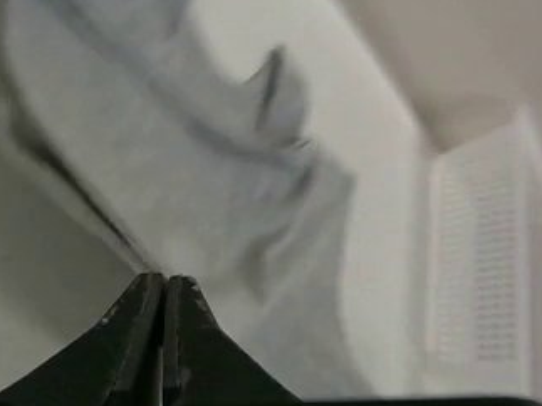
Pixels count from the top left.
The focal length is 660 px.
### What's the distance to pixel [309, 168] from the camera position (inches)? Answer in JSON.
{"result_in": 21.0}

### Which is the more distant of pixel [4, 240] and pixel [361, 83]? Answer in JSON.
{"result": "pixel [361, 83]"}

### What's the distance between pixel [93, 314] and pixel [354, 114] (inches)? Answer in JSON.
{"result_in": 15.1}

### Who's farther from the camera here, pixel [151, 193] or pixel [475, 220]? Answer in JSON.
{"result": "pixel [475, 220]"}

